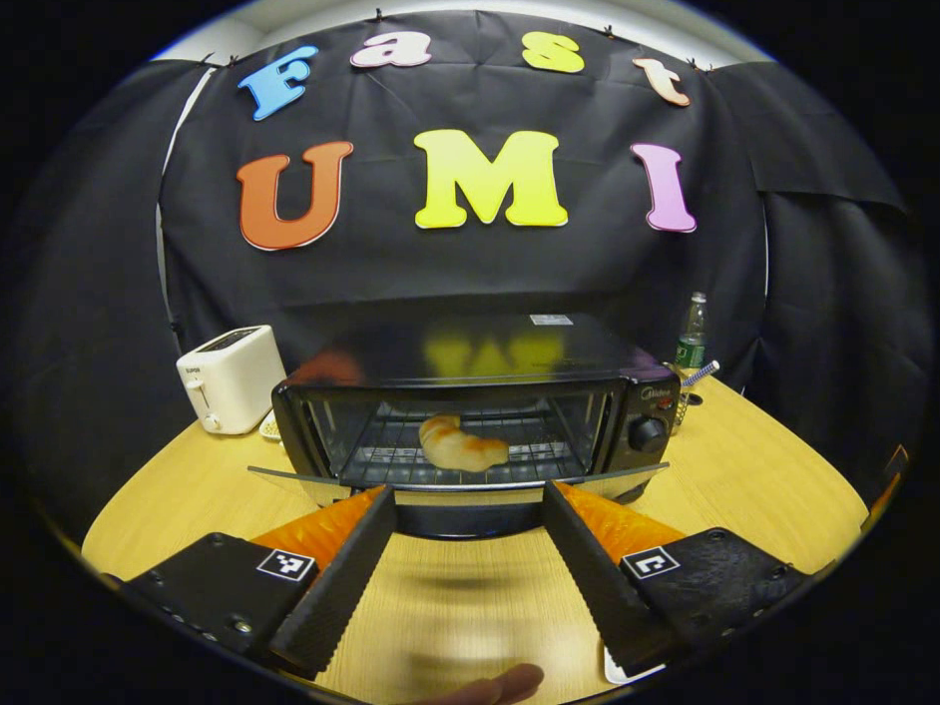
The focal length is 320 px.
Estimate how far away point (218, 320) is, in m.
0.617
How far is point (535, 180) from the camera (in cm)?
59.7
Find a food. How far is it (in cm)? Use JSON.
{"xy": [456, 451], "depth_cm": 27.9}
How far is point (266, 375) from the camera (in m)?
0.505
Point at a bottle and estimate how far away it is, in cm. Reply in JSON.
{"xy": [691, 349], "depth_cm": 47.9}
